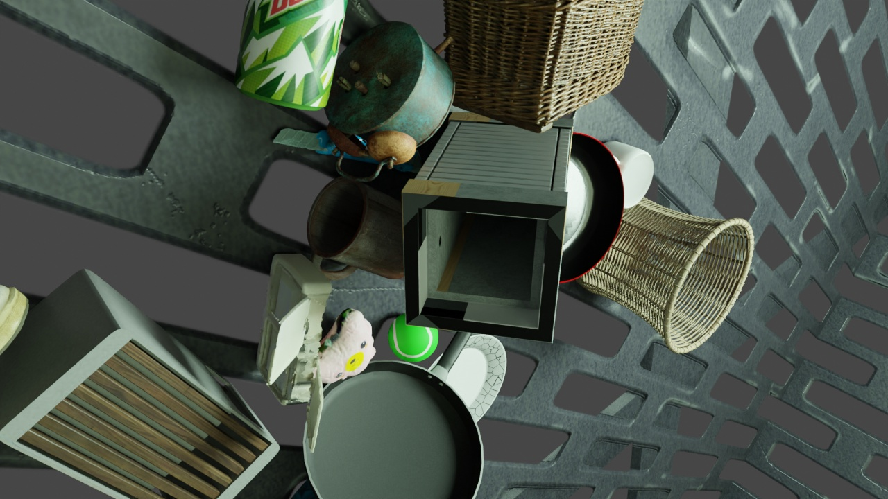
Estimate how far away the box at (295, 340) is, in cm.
63.8
